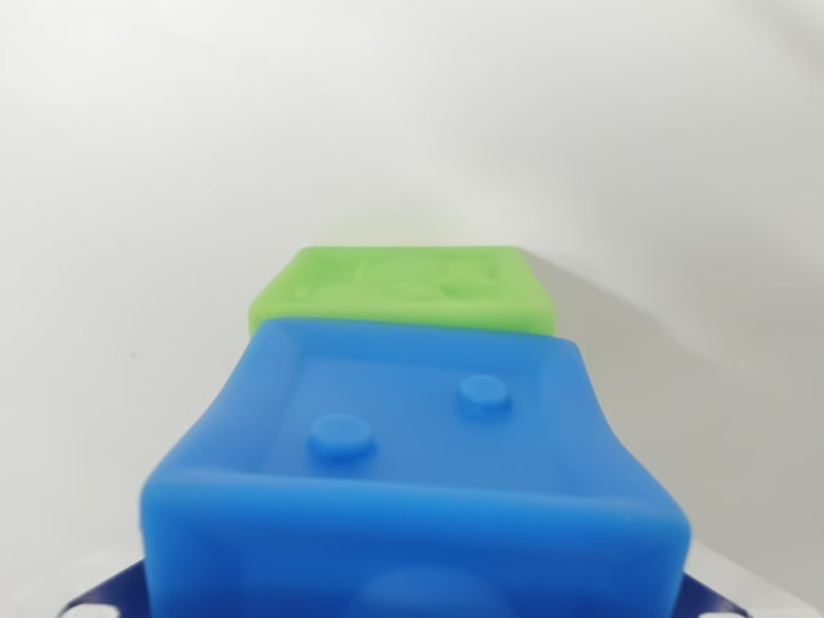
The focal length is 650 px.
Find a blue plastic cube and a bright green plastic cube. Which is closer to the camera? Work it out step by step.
Blue plastic cube: at (376, 470), depth ≈ 7.8 cm
Bright green plastic cube: at (484, 289), depth ≈ 12.5 cm
Depths: 7.8 < 12.5
Answer: blue plastic cube
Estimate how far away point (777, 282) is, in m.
0.16
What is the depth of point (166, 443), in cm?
17.4
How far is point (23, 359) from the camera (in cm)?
16.7
